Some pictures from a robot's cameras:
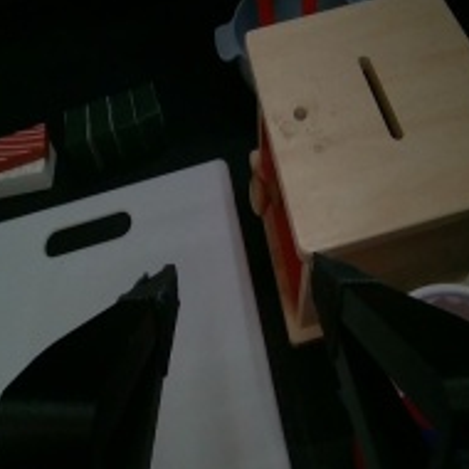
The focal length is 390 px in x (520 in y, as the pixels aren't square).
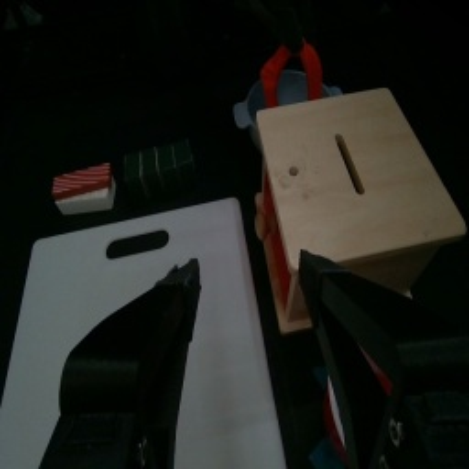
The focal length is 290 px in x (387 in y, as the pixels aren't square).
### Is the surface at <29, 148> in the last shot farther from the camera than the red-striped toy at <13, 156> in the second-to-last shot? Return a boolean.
True

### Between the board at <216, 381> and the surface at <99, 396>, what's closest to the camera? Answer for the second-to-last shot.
surface at <99, 396>

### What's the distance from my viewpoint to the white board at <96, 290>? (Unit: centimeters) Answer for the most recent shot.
30.6

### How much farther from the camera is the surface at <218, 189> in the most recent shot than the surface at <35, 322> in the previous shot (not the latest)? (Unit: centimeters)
7.8

